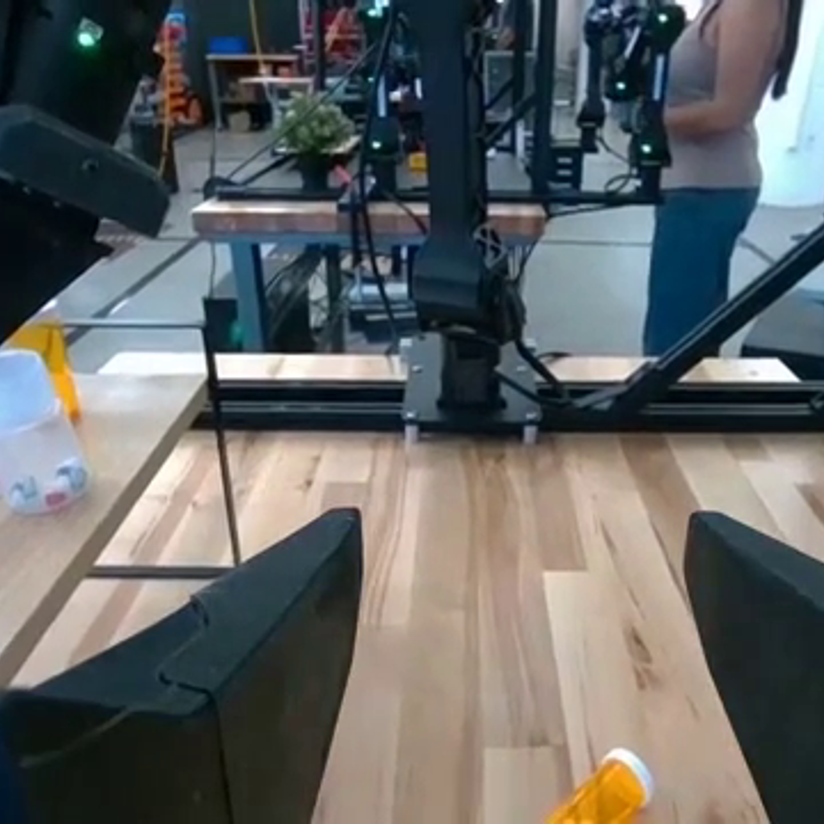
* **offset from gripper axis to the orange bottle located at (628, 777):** right by 6 centimeters and down by 22 centimeters
